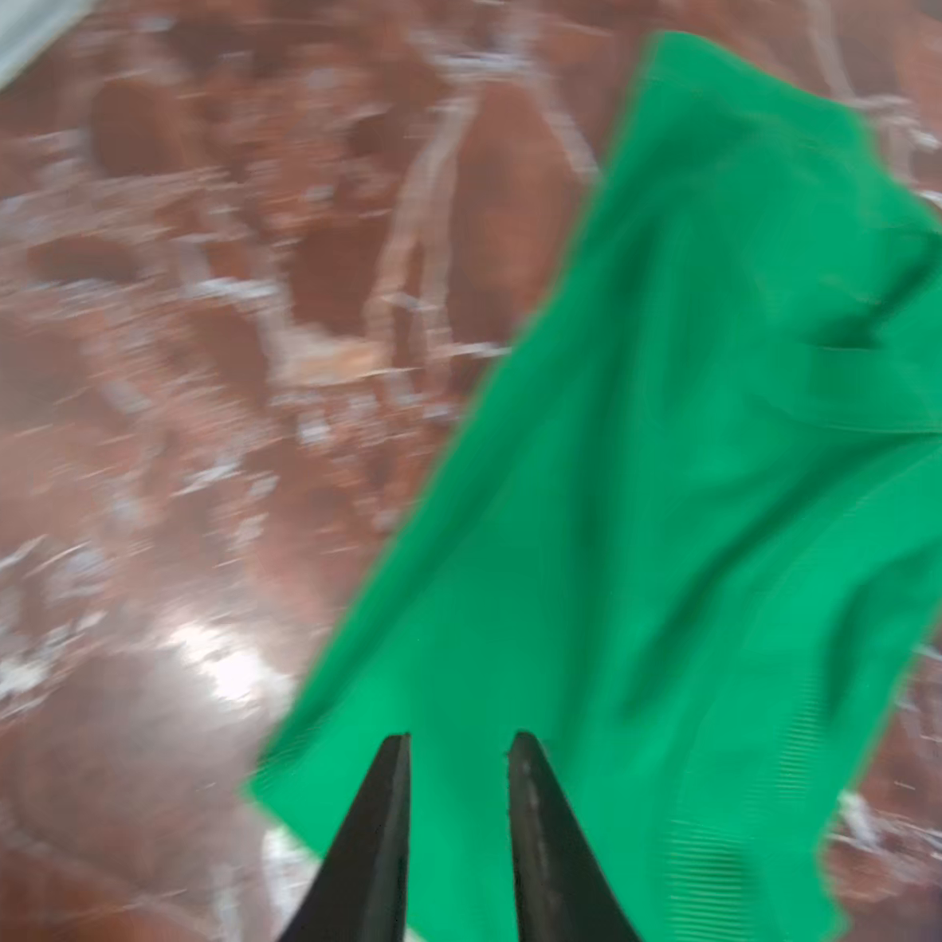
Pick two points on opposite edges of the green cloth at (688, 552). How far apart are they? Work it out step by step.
Physical size ≈ 17.4 cm
Edge pixels: (462, 429), (902, 670)
Size in pixels = √((902 − 462)² + (670 − 429)²) = 502 px
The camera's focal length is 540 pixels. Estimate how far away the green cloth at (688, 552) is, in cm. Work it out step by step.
Depth = focal length × physical size ÷ size in pixels = 540 × 17.4 ÷ 502 = 18.7 cm
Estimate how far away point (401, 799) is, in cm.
8.3
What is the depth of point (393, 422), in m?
0.181
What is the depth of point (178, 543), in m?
0.173
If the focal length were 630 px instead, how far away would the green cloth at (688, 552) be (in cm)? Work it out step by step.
Depth = focal length × physical size ÷ size in pixels = 630 × 17.4 ÷ 502 = 21.8 cm
